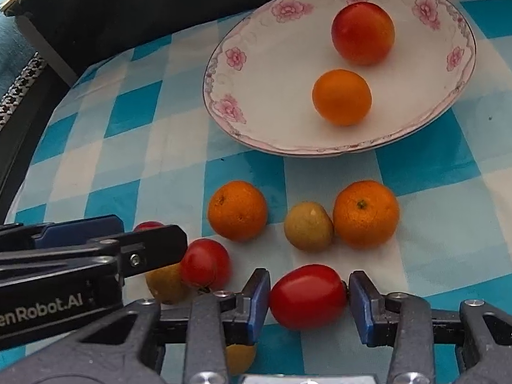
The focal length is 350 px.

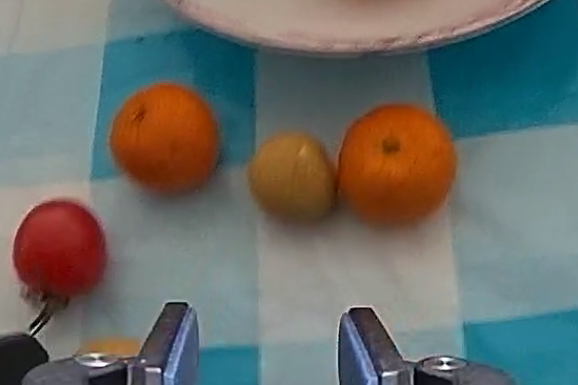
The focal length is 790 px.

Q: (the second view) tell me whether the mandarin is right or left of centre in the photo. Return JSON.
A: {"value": "left"}
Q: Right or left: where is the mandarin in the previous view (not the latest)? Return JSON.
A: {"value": "right"}
